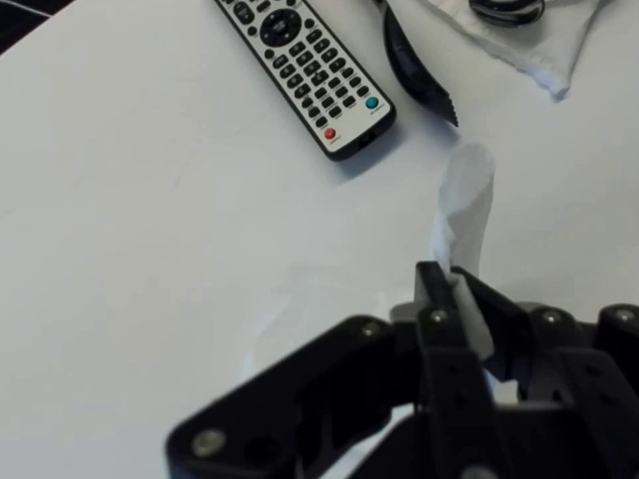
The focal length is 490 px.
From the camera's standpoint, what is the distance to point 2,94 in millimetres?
457

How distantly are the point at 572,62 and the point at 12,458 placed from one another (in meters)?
0.437

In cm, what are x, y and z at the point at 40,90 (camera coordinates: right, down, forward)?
(-23.9, -12.9, 44.1)

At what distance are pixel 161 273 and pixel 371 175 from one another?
158 mm

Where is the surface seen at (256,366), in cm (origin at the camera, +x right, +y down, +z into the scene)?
(-3.7, 7.7, 29.8)

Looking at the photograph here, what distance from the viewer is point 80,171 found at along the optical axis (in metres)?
0.397

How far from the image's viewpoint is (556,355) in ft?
0.323

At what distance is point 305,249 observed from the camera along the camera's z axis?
1.015 feet

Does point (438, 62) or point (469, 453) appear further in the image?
point (438, 62)

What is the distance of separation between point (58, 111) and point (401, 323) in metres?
0.401

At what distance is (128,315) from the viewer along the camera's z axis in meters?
0.342

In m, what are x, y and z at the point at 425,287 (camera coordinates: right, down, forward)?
(0.033, 0.015, 0.150)

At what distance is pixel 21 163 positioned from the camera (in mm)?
422

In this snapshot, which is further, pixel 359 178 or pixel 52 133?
pixel 52 133

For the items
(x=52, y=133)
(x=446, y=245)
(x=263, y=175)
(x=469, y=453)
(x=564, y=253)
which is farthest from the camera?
(x=52, y=133)

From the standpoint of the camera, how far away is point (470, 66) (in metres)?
0.305

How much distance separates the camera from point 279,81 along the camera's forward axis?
0.331m

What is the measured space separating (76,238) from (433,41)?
29.3 cm

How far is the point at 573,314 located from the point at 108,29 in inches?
16.79

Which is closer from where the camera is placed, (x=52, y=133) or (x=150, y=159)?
(x=150, y=159)

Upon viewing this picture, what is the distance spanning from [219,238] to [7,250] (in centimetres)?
18.6

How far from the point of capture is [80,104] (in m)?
0.419

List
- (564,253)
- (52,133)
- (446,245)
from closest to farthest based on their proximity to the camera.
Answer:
(446,245), (564,253), (52,133)
